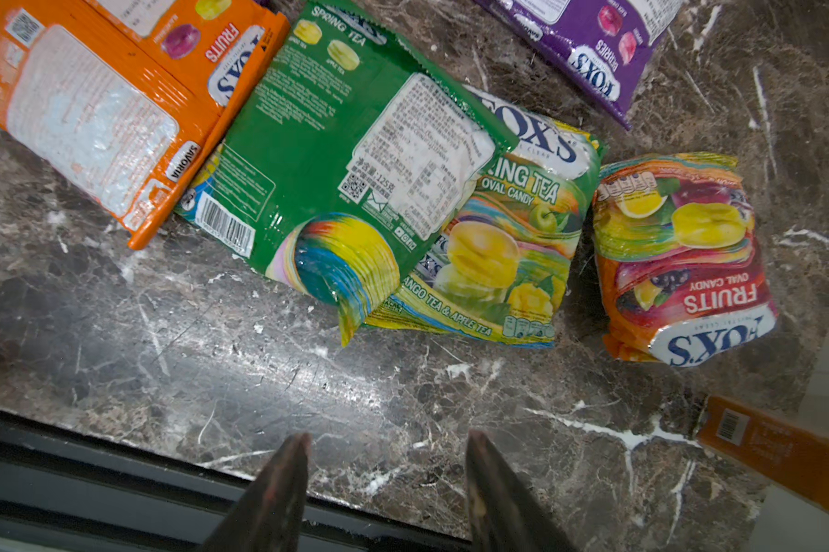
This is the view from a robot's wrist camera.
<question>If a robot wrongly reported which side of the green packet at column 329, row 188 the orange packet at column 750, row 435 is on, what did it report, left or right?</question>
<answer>left</answer>
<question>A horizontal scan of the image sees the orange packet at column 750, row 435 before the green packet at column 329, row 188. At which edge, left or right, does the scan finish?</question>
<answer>left</answer>
